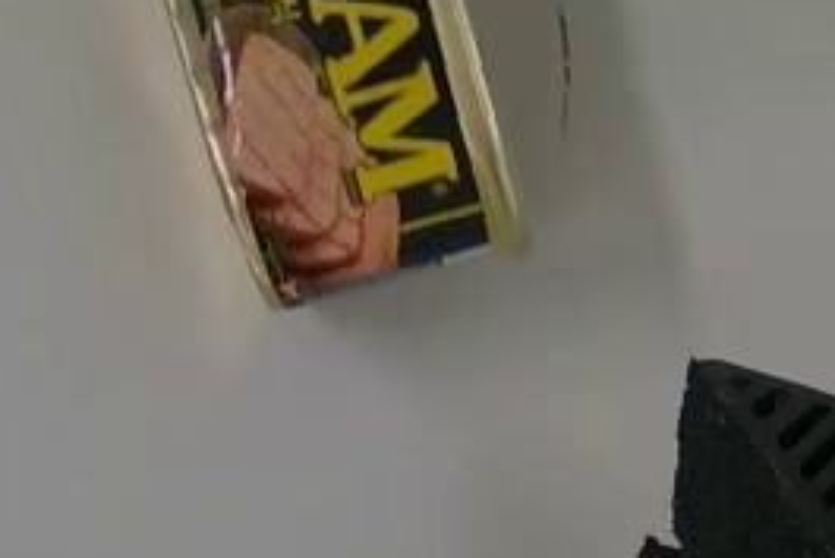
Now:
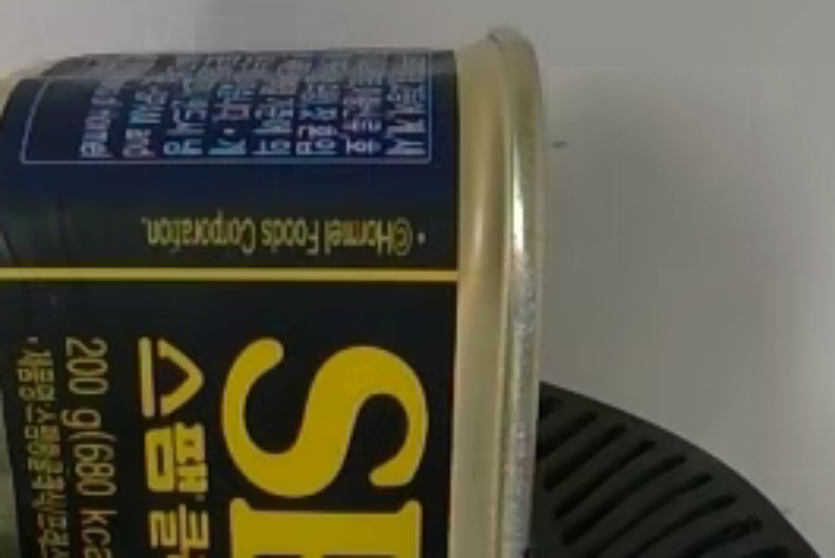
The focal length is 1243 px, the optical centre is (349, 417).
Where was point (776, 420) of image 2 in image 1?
[737, 21]
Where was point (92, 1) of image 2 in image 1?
out of view
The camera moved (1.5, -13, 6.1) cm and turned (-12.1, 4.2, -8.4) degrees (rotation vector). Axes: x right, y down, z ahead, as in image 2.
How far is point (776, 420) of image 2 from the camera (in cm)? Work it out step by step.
Match in image 1: (737, 21)
Lens distortion: small
Corrected for the turn = (737, 21) rotated by (12.1, -4.2, 8.4) degrees = (746, -218)
Disparity in y = -218 - 420 = -638 px
Pixels from centre = -218 - 417 = -635 px
Depth = (focal length * move down - pixels from centre * move ahead) / disparity = (1243 * (-13) - (-635) * 6.1) / (-638) = (-16159 - (-3873.5)) / (-638) = -12285.5 / (-638) = 19.3 cm
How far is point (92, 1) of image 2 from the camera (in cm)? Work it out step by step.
Match in image 1: out of view, so can't triangulate
Depth: about 17.3 cm
